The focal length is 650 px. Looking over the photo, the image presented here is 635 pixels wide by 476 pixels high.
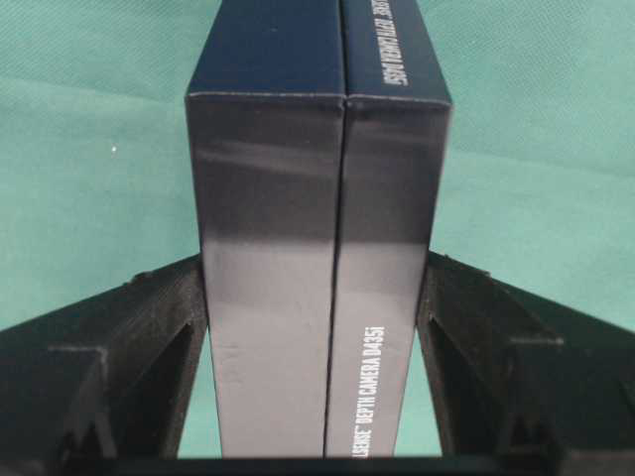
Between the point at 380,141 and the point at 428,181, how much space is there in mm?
13

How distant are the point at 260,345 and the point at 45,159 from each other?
6.86 inches

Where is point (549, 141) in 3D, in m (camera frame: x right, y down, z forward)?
(0.098, -0.044, 0.269)

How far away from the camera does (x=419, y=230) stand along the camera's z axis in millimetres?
130

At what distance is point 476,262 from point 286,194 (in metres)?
0.189

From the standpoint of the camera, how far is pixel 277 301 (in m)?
0.141

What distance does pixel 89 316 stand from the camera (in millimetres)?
105

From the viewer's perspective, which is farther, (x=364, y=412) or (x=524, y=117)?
(x=524, y=117)

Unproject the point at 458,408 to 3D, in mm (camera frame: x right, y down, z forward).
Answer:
(27, 31, 122)

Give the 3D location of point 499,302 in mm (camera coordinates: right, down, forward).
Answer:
(32, 10, 112)

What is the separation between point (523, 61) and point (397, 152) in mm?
162

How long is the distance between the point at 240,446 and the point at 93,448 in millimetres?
79

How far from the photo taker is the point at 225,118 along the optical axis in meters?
0.113

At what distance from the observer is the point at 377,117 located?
11.4 centimetres

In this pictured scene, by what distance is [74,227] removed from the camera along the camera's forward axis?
290 millimetres

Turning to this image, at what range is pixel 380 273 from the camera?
136 mm

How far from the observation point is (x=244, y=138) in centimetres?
11.6

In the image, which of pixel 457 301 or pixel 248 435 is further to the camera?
pixel 248 435

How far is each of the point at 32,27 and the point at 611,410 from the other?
9.83 inches

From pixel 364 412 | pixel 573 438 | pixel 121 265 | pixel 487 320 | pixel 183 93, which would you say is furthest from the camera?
pixel 121 265

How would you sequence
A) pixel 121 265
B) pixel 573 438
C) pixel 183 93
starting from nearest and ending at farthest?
pixel 573 438 → pixel 183 93 → pixel 121 265

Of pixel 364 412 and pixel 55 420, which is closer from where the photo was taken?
pixel 55 420

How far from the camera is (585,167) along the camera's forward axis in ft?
0.898
